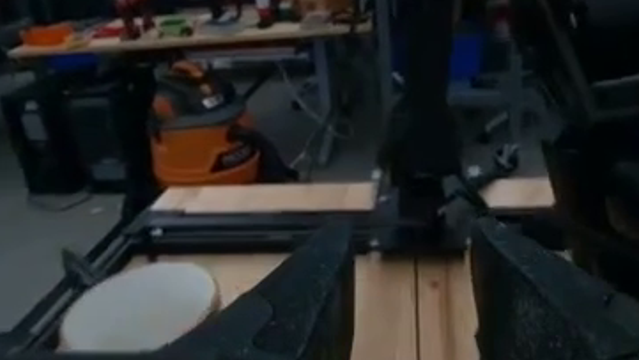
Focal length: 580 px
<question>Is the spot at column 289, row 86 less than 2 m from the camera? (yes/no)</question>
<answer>no</answer>
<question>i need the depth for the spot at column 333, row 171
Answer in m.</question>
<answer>2.83 m</answer>
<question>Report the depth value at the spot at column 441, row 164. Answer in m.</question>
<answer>0.62 m</answer>
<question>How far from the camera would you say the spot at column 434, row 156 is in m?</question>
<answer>0.61 m</answer>
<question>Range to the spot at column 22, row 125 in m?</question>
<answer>3.01 m</answer>
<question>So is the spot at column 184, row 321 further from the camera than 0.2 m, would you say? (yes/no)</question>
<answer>yes</answer>
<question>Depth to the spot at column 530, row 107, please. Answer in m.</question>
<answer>3.06 m</answer>
